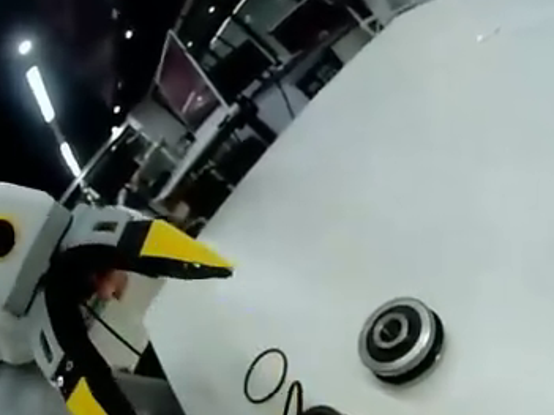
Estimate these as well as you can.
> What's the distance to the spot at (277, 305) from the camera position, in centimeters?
27.1cm.
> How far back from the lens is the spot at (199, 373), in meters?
0.283m.
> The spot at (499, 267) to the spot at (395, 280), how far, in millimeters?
68mm.
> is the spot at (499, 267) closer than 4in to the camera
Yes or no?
No.
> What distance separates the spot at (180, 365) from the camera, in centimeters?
32.2cm.
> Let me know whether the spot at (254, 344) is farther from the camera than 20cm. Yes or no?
Yes.
